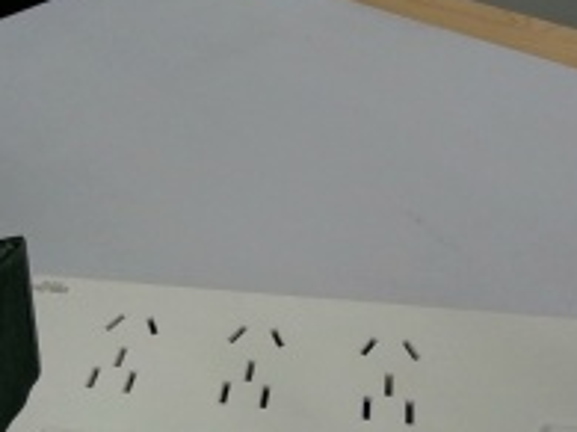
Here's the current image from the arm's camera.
Depth to the surface at column 167, row 131, please. (in centimetres)
=> 35.9 cm, roughly.
Depth reading at the surface at column 294, row 303, in centimetres?
=> 22.6 cm.
The surface at column 409, row 430 — depth, in centimetres?
=> 18.7 cm, roughly.
